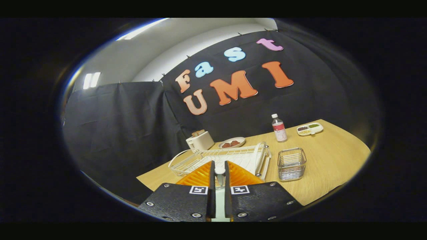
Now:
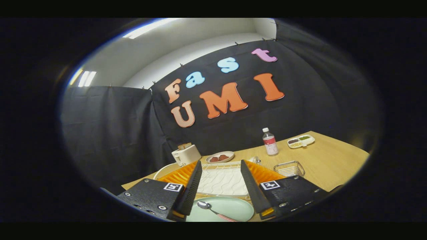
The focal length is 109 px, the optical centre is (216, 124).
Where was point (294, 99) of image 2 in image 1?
[303, 86]
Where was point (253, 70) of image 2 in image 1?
[260, 58]
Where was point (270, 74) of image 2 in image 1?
[278, 62]
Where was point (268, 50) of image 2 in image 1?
[273, 40]
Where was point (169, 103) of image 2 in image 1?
[181, 93]
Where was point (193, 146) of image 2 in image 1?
[206, 132]
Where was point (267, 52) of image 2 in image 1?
[272, 41]
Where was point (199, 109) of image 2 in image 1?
[211, 97]
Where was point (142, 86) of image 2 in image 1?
[152, 79]
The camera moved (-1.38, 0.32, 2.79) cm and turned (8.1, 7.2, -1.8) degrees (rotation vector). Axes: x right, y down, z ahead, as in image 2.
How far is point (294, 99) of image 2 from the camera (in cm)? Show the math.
Same point in image 1: (303, 86)
Lens distortion: too large to triangulate
Depth by eye ~ 61.7 cm
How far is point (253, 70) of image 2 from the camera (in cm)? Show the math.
Same point in image 1: (260, 58)
Lens distortion: too large to triangulate
Depth by eye ~ 69.5 cm
